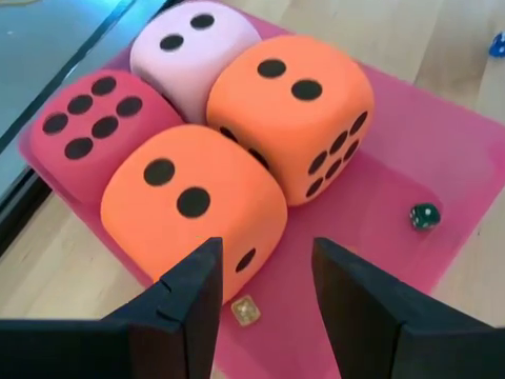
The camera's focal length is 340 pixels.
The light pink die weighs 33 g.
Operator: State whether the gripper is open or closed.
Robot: The gripper is open, with a gap between its two black fingers.
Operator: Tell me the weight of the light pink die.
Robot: The light pink die weighs 33 g.
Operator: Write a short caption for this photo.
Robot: Gripper above big and tiny dice
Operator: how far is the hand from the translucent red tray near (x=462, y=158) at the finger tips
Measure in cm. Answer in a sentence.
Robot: The translucent red tray near (x=462, y=158) lies roughly 21.4 cm from the fingertips.
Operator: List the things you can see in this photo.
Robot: There are four large foam-like dice, a few tiny dice or similar small pieces, a pink tray or mat, a light wooden surface and a black gripper.
